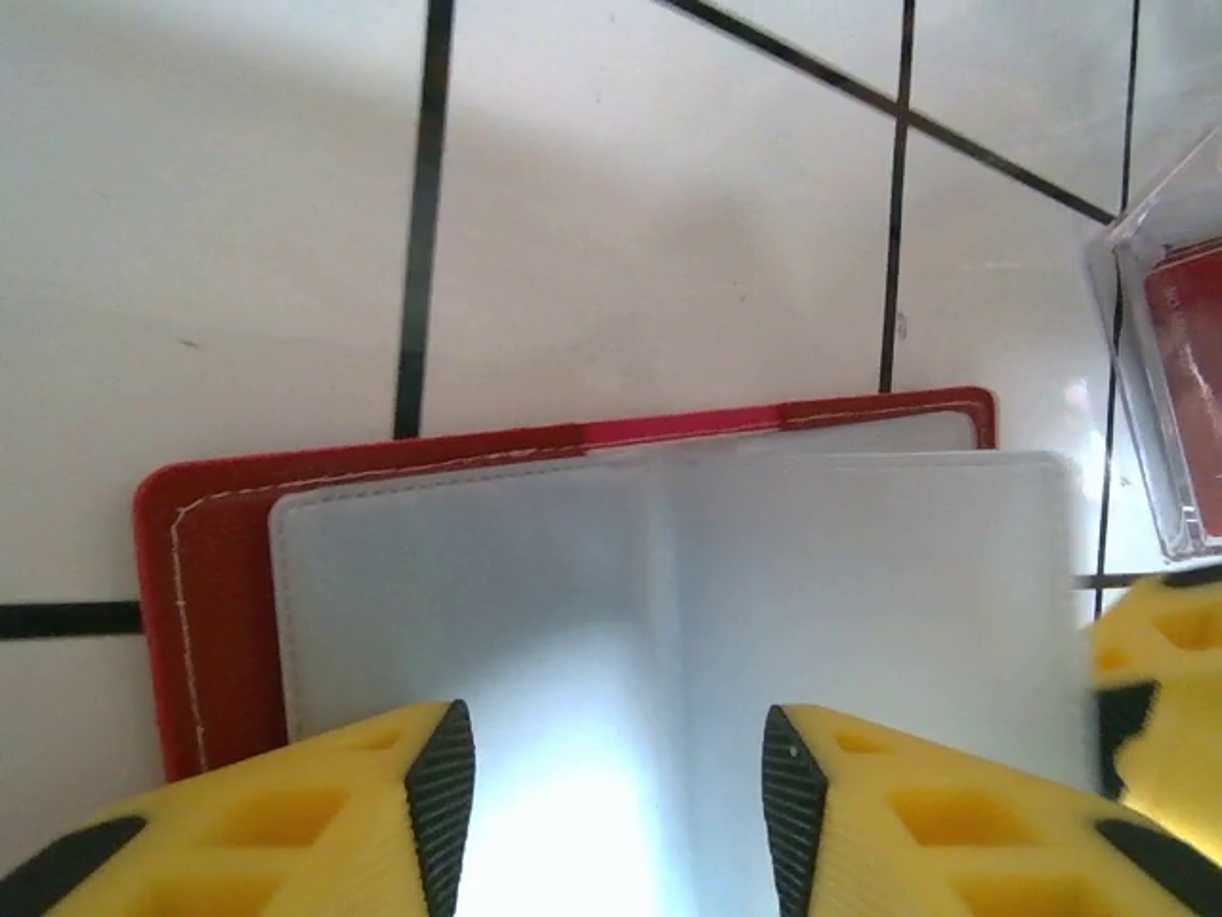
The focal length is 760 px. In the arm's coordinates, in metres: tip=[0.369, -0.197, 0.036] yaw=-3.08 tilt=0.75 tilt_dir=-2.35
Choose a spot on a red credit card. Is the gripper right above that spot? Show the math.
Red credit card: at (1194, 352)
Going straight down, the gripper lands at: (538, 696)
Offset right in the picture ≈ 0.192 m
Offset up in the picture ≈ 0.065 m
Picture right, in the arm's axes = (cos(yaw), sin(yaw)) = (cos(-3.08), sin(-3.08)) = (-0.998, -0.062)
Picture up, in the arm's axes = (-sin(yaw), cos(yaw)) = (0.062, -0.998)
Move = offset right × picture right + offset up × picture up = 0.192 × (-0.998, -0.062) + 0.065 × (0.062, -0.998) = (-0.188, -0.077) m
Target = tip + move = (0.369, -0.197) + (-0.188, -0.077) = (0.181, -0.274) m
Length of the move = √((-0.188)² + (-0.077)²) = 0.203 m
Lined up (within 0.02 m)? 0.203 ≥ 0.02, so no
